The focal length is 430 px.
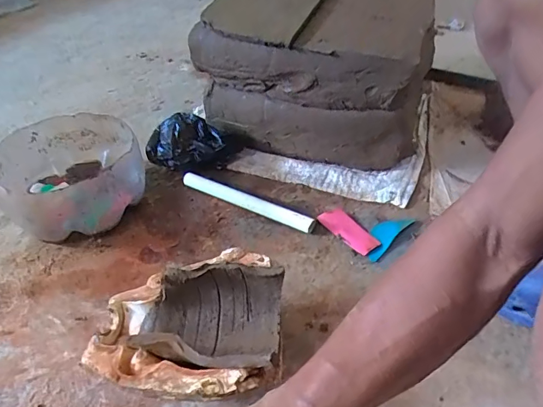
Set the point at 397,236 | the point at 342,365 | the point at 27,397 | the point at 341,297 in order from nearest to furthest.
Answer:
the point at 342,365 < the point at 27,397 < the point at 341,297 < the point at 397,236

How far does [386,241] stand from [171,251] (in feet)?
1.138

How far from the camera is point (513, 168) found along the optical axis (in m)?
0.309

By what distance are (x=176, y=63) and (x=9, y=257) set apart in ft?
2.629

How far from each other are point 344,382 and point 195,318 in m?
0.271

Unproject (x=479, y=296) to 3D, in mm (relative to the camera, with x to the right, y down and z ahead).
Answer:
(159, 71, 336)

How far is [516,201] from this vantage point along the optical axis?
0.308m

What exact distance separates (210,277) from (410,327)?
10.85 inches

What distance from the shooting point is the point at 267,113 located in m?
0.806

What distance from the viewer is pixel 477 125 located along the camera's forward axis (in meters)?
0.921

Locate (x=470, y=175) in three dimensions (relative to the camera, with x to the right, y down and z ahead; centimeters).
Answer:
(36.6, -5.1, 80.6)

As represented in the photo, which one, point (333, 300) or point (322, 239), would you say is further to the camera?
point (322, 239)

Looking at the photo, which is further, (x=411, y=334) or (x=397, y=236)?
(x=397, y=236)

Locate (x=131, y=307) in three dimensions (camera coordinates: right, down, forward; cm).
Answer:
(-18.0, 13.5, 54.3)

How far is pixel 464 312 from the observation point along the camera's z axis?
0.333 meters

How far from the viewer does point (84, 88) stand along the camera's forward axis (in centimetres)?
116.3

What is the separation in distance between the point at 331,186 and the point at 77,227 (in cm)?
44.7

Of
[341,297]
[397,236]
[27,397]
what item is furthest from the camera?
[397,236]

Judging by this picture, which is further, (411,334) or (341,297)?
(341,297)

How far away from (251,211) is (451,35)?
3.080ft

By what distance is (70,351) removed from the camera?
55.5cm

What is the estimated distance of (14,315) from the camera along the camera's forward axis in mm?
595

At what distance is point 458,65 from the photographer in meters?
1.263
